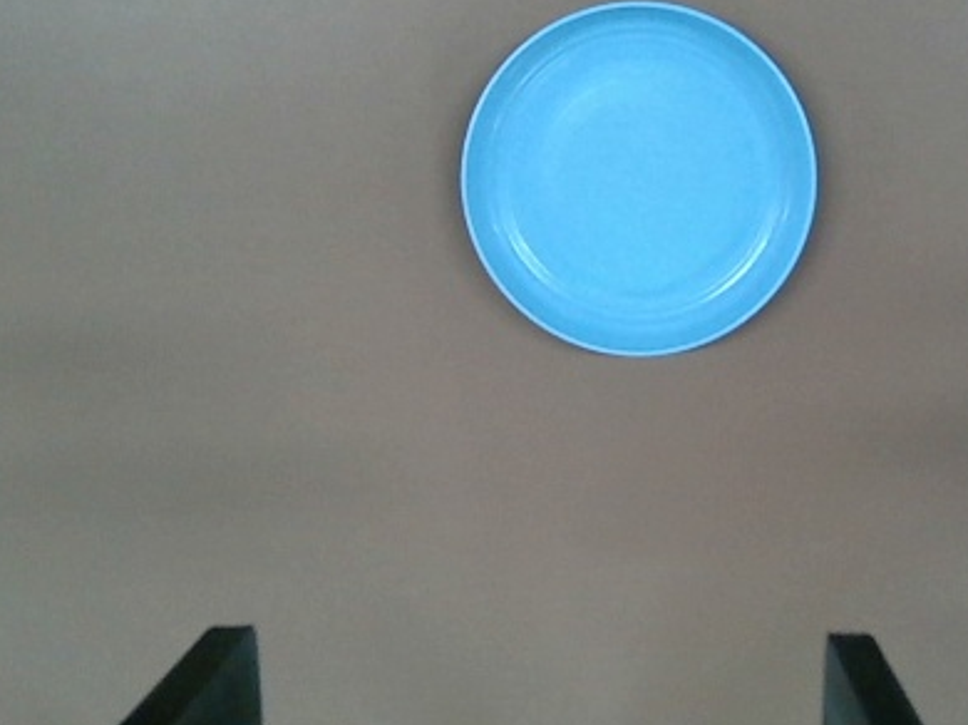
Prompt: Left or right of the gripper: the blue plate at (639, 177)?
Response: Right.

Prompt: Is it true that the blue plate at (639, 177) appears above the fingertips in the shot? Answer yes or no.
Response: Yes.

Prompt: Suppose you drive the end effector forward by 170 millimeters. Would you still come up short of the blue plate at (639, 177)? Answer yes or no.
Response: Yes.

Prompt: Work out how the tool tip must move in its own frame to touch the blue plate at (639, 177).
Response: 29 millimeters to the right / 88 millimeters up / 405 millimeters forward.

